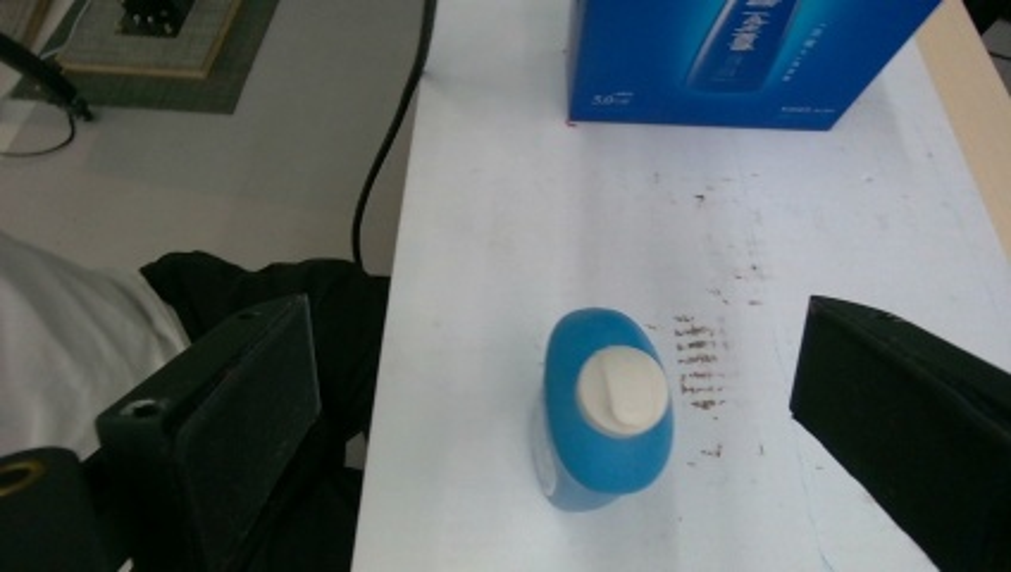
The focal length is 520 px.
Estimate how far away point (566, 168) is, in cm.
46.2
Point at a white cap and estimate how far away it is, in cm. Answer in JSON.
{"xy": [623, 394], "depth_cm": 17.8}
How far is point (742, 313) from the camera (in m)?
0.404
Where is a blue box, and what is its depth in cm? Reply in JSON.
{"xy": [692, 63], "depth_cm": 41.5}
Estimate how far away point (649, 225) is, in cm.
43.8
